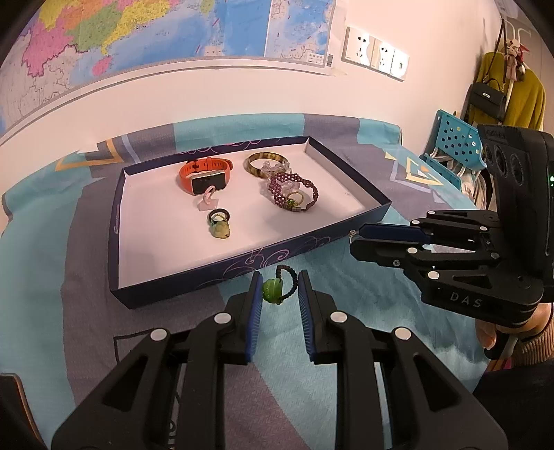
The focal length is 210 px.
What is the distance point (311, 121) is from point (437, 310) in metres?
0.403

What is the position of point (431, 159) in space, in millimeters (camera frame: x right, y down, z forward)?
(655, -274, 712)

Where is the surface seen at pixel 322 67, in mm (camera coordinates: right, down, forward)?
(88, -320, 345)

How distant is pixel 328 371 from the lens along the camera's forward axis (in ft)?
0.416

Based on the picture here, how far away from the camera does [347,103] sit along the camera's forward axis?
433 millimetres

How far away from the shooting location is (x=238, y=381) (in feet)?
0.377

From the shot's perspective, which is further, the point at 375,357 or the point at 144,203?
the point at 144,203

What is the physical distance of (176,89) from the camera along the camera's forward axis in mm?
268

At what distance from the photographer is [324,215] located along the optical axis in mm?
246

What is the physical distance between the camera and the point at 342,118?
44.5 centimetres

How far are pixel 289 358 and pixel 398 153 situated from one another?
0.505 m

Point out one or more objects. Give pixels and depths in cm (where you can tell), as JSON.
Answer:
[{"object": "teal patterned cloth", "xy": [86, 328]}, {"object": "shallow navy cardboard tray", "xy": [215, 277], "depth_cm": 15.8}, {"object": "green stone", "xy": [278, 289], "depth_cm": 11.8}, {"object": "brown-yellow bangle", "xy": [264, 162]}, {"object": "orange smartwatch", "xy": [204, 174], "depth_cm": 22.9}, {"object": "purple beaded bracelet", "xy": [293, 193]}]

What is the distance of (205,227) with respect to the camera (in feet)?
0.681

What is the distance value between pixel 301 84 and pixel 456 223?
0.373 m

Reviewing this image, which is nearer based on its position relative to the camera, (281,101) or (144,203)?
(144,203)

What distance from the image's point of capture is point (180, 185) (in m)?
0.250

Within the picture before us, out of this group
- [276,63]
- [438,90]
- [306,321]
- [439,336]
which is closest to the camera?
[306,321]

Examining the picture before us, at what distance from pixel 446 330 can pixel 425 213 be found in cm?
19.7
